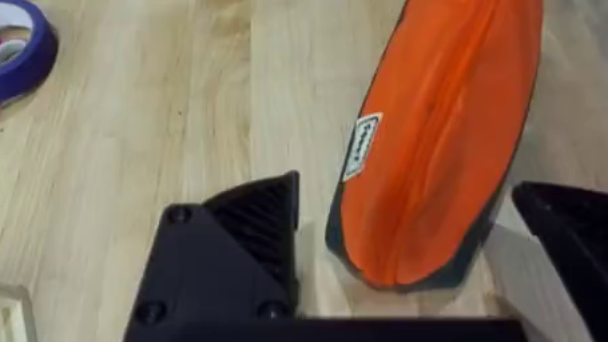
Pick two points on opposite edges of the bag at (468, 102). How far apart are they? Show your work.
Real span ≈ 7.8 cm
Endpoints: (377, 71), (525, 122)
Apparent span = √((525 − 377)² + (122 − 71)²) = 157 px
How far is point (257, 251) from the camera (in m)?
0.134
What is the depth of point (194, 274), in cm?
12.7
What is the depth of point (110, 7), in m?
0.414
